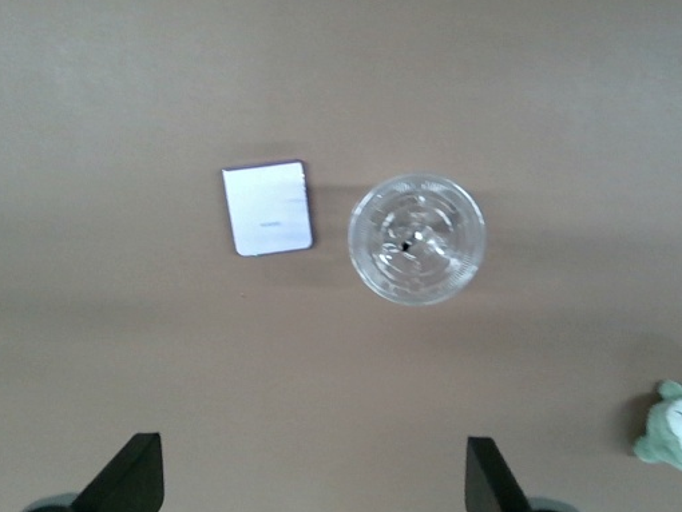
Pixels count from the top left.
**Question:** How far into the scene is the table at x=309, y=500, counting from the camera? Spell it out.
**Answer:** fifty-nine centimetres

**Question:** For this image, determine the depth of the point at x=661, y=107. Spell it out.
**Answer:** forty-nine centimetres

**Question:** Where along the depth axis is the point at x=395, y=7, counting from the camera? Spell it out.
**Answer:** forty-seven centimetres

